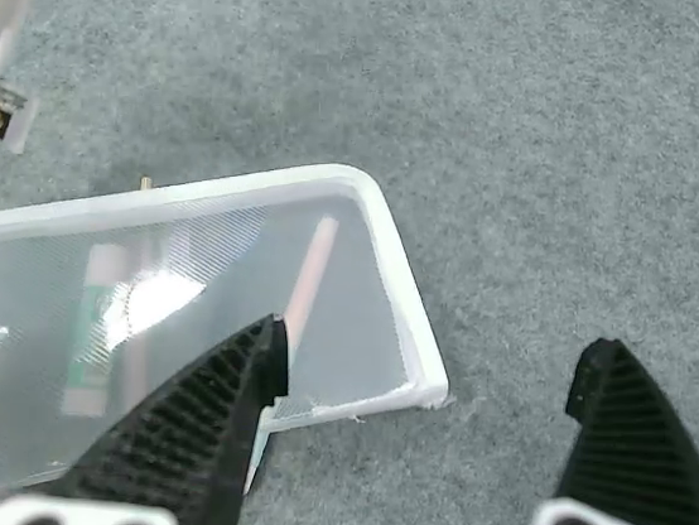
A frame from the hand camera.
### Find the distance between the surface at (x=49, y=29) and the surface at (x=697, y=177). (Unit: cm) Use a full sentence.
A string stretched from the surface at (x=49, y=29) to the surface at (x=697, y=177) would measure 38.5 centimeters.

### Camera-to-surface at (x=167, y=140) range? (Unit: cm) Use a full sentence.
Along the camera's viewing axis, the surface at (x=167, y=140) is 31.1 centimeters out.

### Which sits closer to the camera, the surface at (x=46, y=384) or the surface at (x=608, y=139), in this frame? Use a full sentence.
Comparing the surface at (x=46, y=384) and the surface at (x=608, y=139), the smaller distance from the camera belongs to the surface at (x=46, y=384).

### What's the as-the-crow-flies distance from the surface at (x=608, y=139) to the surface at (x=46, y=384)? (Unit: cm) Use a full sentence.
The direct distance between the surface at (x=608, y=139) and the surface at (x=46, y=384) works out to 31.6 centimeters.

### Determine whether the surface at (x=49, y=29) is positioned at a distance of less than 20 centimeters from the camera. Answer yes or no.
No.

### Compare the depth of the surface at (x=264, y=463) and the surface at (x=697, y=177); which is closer to the camera? Use a full sentence.
Of the surface at (x=264, y=463) and the surface at (x=697, y=177), the camera is closer to the surface at (x=264, y=463).

### What's the z-distance of the surface at (x=47, y=76) from the camera? (Unit: cm) Use a full sentence.
The z-distance from the camera to the surface at (x=47, y=76) is 31.7 centimeters.

